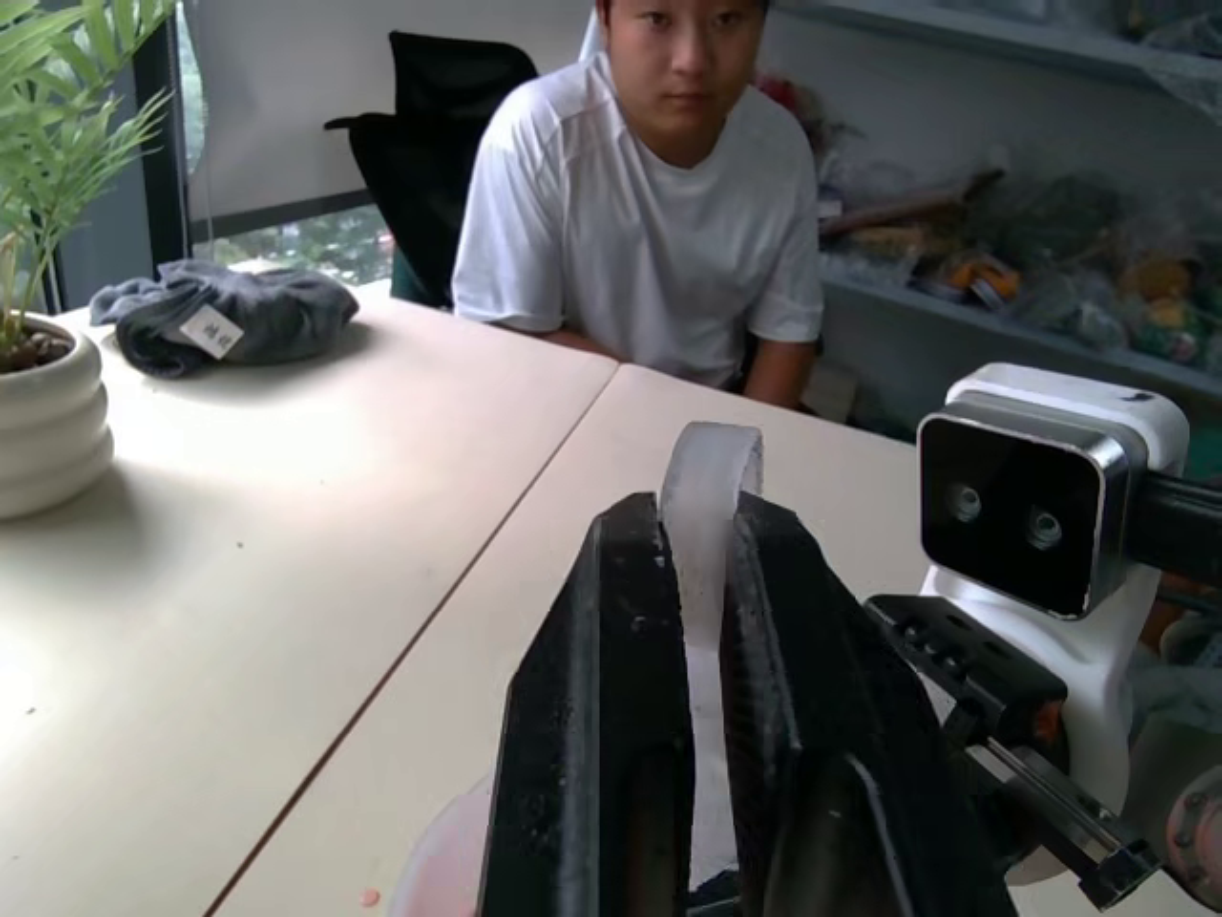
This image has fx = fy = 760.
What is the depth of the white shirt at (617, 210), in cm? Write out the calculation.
Actual span ≈ 45.4 cm
Edge pixels: (474, 178), (815, 255)
Apparent span = √((815 - 474)² + (255 - 178)²) = 350 px
Distance = focal length · actual span / apparent span = 760 · 45.4 / 350 = 98.6 cm
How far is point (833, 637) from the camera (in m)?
0.068
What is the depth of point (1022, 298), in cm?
137.4
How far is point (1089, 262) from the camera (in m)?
1.415
